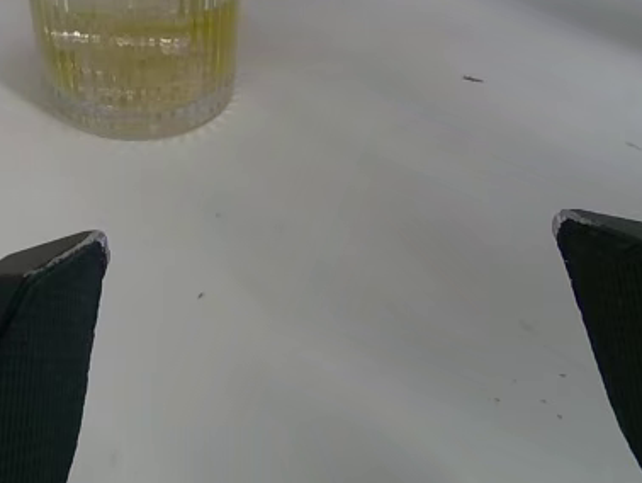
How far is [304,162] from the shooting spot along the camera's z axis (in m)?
0.22

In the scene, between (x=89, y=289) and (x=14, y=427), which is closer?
(x=14, y=427)

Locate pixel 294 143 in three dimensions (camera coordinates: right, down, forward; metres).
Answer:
(-0.009, -0.033, 0.225)

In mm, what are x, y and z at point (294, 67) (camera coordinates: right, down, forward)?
(-11, -67, 256)

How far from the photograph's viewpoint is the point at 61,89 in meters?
0.21

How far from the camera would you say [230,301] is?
17.6cm

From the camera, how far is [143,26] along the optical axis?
7.24 inches

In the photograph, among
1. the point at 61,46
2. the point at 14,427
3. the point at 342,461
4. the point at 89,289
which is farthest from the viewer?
the point at 61,46

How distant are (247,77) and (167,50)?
0.06m

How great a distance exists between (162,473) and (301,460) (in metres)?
0.03

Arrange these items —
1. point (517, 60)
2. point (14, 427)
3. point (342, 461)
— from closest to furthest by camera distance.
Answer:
1. point (14, 427)
2. point (342, 461)
3. point (517, 60)

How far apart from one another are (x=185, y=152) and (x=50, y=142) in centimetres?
4.4

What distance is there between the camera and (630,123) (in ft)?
0.84

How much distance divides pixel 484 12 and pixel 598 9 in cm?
6.0

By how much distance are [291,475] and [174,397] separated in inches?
1.25

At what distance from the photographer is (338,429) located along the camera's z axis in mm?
155

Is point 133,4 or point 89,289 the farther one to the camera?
point 133,4

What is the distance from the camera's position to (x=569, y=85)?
26.8 centimetres

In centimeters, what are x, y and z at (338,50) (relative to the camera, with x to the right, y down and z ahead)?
(0.7, -7.7, 26.8)

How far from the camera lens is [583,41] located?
0.969 feet

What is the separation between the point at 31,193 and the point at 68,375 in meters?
0.13

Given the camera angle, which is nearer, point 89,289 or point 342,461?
point 89,289

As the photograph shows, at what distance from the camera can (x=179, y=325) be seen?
16.9cm
